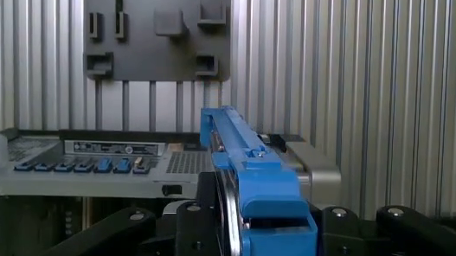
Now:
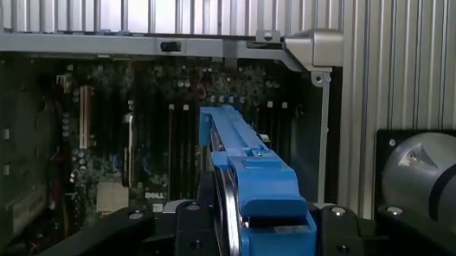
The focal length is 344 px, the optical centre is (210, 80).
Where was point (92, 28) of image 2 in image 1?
[93, 124]
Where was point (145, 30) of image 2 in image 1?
[146, 126]
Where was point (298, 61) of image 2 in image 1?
hidden
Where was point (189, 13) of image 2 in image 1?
[189, 106]
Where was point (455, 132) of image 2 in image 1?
[452, 222]
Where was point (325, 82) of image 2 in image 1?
hidden
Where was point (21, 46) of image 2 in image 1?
[25, 190]
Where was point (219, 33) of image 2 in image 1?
hidden
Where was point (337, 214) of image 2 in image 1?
on the gripper
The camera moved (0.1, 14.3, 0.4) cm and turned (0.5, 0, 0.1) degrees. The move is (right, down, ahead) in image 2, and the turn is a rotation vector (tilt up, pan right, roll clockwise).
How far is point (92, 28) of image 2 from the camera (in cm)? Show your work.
In image 1: (93, 124)
Lens distortion: small
Without the rotation = (93, 124) rotated by (-0.5, 0, -0.1) degrees = (93, 127)
Disparity in y = 127 - 28 = 99 px
Pixels from centre = 127 - 80 = 47 px
Depth = (focal length · move down - pixels from centre · move ahead) / disparity = (344 · 14.3 - 47 · 0.4) / 99 = (4919.2 - 18.8) / 99 = 4900.4 / 99 = 49.5 cm
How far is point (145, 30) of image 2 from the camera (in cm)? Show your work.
In image 1: (146, 126)
Lens distortion: small
Without the rotation = (146, 126) rotated by (-0.5, 0, -0.1) degrees = (146, 129)
Disparity in y = 129 - 30 = 99 px
Pixels from centre = 129 - 80 = 49 px
Depth = (focal length · move down - pixels from centre · move ahead) / disparity = (344 · 14.3 - 49 · 0.4) / 99 = (4919.2 - 19.6) / 99 = 4899.6 / 99 = 49.5 cm
